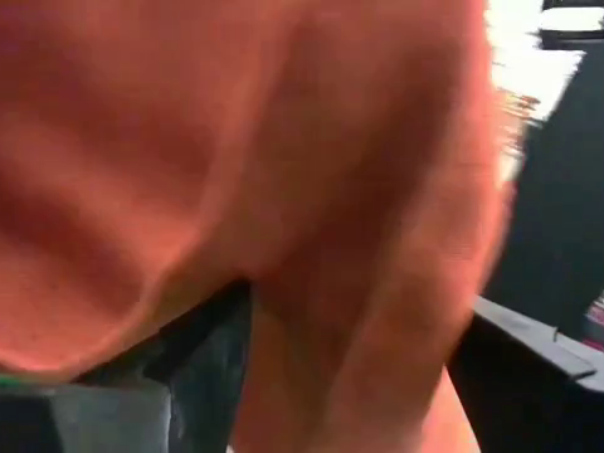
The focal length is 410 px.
Prompt: Which lies at the greater depth: the spot at (228, 349) or the spot at (583, 283)?
Response: The spot at (583, 283).

Prompt: Find the distance between the spot at (578, 77) and the camera. A rough figure will do.
Response: 146 cm.

Prompt: Compared with the spot at (179, 354), is the spot at (584, 301) farther from the camera? True or false?
Response: True.

